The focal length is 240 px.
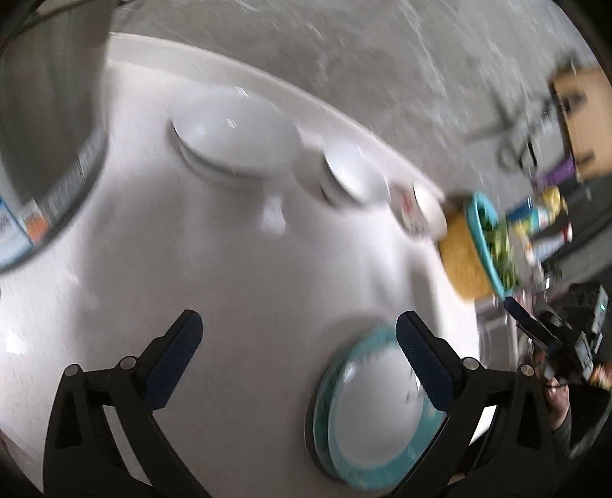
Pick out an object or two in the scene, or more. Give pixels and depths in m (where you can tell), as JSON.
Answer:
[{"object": "patterned bowl", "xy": [420, 214], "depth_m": 0.451}, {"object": "smaller white bowl", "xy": [352, 176], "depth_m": 0.318}, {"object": "large white bowl", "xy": [233, 141], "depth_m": 0.253}, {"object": "steel cooker", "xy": [42, 130]}]

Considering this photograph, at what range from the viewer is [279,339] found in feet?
0.801

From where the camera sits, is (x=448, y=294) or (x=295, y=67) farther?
(x=448, y=294)

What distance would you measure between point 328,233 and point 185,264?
0.210 metres

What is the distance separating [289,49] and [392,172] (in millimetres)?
384

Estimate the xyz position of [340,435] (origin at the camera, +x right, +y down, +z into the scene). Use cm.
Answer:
(4.9, 22.7, 21.3)

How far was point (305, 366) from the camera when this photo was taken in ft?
0.804

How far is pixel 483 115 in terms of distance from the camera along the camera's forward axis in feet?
1.192

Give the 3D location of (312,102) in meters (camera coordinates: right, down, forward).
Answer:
(0.026, -0.303, 0.431)

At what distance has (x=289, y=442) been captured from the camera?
0.629ft

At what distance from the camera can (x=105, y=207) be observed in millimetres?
191

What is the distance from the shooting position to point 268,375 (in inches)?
8.67

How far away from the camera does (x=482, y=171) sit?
49.0 centimetres

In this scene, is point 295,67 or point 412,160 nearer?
point 295,67

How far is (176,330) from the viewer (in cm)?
7.8

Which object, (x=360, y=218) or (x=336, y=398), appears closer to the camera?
(x=336, y=398)

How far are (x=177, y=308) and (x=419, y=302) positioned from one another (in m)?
0.407

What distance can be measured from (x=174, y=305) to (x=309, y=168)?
0.306 metres
